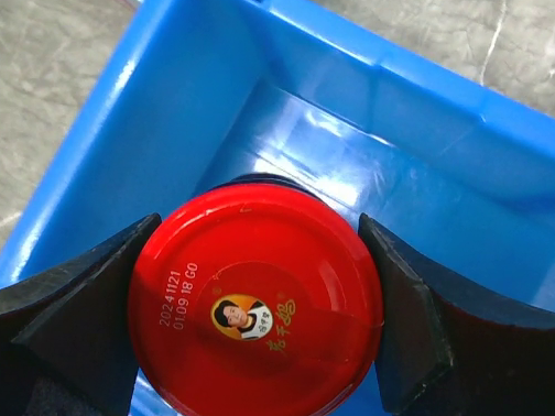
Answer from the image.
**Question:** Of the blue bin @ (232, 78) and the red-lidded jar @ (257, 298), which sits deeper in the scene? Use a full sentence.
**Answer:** Of the blue bin @ (232, 78) and the red-lidded jar @ (257, 298), the more distant from the viewpoint is the blue bin.

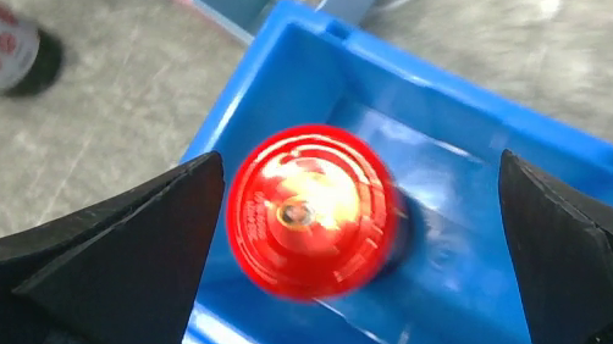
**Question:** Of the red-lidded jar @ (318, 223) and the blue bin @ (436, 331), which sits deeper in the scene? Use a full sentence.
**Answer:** Of the red-lidded jar @ (318, 223) and the blue bin @ (436, 331), the more distant from the viewpoint is the blue bin.

